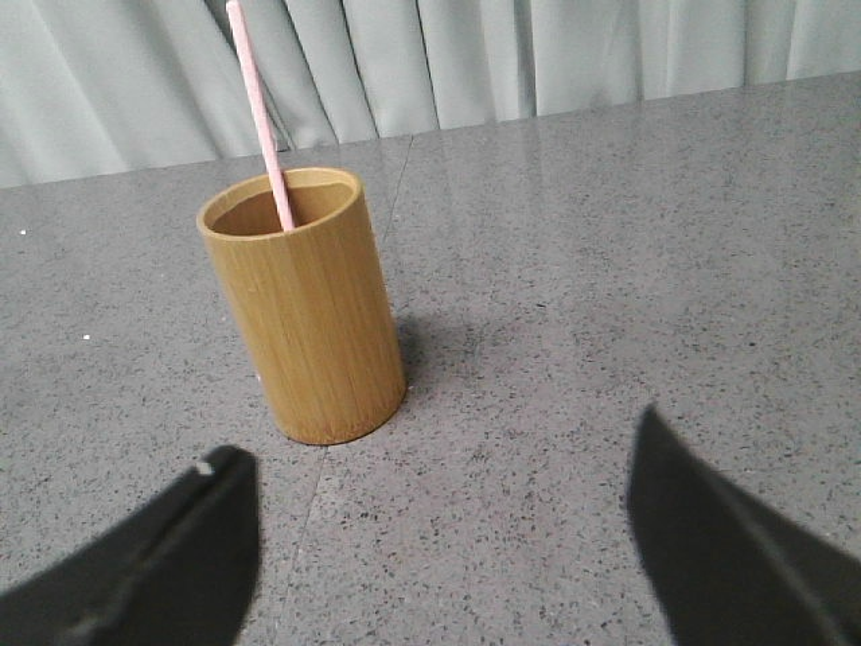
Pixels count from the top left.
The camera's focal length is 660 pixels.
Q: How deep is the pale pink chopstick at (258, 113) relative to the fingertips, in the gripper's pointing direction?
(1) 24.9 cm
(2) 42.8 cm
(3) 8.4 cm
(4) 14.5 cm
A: 1
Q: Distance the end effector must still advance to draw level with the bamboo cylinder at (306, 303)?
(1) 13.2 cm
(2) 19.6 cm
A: 2
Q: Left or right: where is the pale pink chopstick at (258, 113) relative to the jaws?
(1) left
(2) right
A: 1
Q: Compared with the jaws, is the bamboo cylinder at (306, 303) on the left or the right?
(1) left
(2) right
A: 1
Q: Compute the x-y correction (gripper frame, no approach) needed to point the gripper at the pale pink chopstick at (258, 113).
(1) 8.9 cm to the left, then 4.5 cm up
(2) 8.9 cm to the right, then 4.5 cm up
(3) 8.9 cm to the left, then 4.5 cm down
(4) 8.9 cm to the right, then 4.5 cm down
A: 1
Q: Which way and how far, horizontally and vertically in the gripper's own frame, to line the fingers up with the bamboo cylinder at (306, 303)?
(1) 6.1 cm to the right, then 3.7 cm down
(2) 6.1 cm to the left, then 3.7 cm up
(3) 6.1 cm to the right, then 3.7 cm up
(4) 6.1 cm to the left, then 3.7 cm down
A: 4
